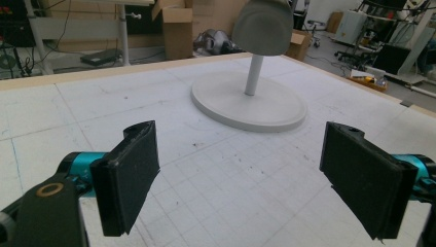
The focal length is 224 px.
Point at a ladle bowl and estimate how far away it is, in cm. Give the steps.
Position in the image: (262, 25)
Opposite edges: (233, 28), (292, 28)
Span in pixels = 292 − 233 = 59 px
Physical span ≈ 8.6 cm
Distance = focal length × physical span / span in pixels = 224 × 8.6 / 59 = 32.7 cm
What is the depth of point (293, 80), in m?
0.54
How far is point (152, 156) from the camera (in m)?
0.10
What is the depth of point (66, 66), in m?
2.01
